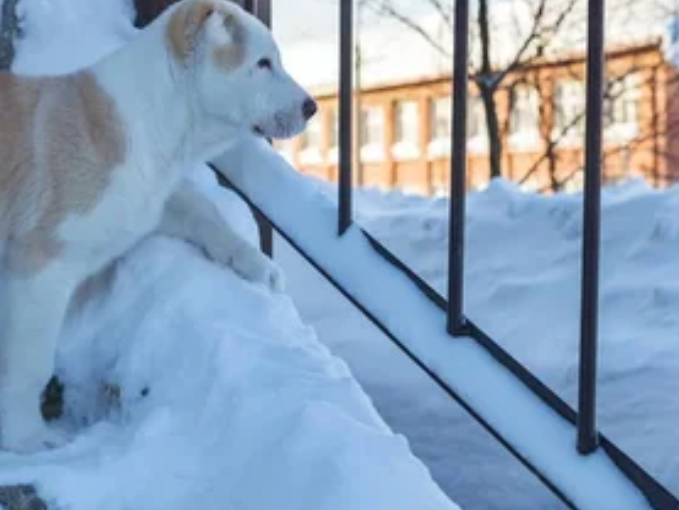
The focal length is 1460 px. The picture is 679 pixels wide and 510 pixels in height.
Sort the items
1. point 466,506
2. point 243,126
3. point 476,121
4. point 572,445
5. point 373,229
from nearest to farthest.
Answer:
point 572,445 → point 243,126 → point 466,506 → point 373,229 → point 476,121

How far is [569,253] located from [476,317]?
0.36 m

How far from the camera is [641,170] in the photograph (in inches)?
409

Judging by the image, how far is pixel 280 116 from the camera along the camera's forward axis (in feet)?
9.28

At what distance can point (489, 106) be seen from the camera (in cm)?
716

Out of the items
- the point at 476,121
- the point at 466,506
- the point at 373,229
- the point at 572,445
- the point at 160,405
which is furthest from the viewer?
the point at 476,121

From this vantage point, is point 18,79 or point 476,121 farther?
point 476,121

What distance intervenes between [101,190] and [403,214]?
81.9 inches

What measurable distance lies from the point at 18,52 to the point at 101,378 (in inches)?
37.5

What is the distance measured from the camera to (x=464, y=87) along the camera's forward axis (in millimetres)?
2206

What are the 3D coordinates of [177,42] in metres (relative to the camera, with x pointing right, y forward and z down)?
(-0.31, 2.77, -0.41)

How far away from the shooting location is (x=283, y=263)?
5.00 meters

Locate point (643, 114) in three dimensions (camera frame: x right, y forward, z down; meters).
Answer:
(2.05, 10.01, -0.96)

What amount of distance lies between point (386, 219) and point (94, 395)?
2056mm

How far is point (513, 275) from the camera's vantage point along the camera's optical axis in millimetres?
3988

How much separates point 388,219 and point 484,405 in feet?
8.18

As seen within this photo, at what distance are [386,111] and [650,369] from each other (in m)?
13.1

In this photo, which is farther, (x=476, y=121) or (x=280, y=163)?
(x=476, y=121)

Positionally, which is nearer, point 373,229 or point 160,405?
point 160,405

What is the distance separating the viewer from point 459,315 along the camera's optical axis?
2243mm

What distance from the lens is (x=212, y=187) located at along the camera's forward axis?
10.2 ft

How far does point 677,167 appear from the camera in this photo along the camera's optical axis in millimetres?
12062

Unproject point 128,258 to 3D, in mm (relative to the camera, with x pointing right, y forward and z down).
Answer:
(-419, 2875, 7)
